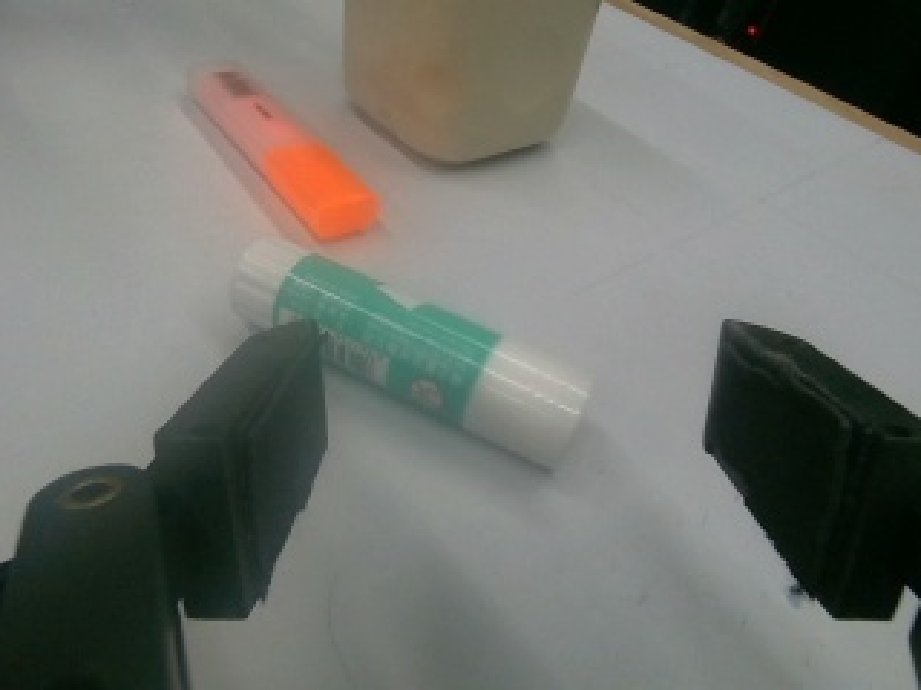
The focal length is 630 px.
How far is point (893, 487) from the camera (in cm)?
6.8
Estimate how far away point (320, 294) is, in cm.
15.9
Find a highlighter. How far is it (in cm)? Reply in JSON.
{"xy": [286, 153], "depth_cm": 21.8}
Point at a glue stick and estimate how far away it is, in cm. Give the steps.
Pixel: (415, 352)
Edges: (239, 265), (573, 427)
Span in the image = √((573 - 239)² + (427 - 265)²) = 371 px
Real span ≈ 9.5 cm
Depth = focal length · real span / span in the image = 630 · 9.5 / 371 = 16.1 cm
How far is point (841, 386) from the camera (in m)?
0.08
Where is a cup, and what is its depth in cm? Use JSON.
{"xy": [470, 73], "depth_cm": 22.5}
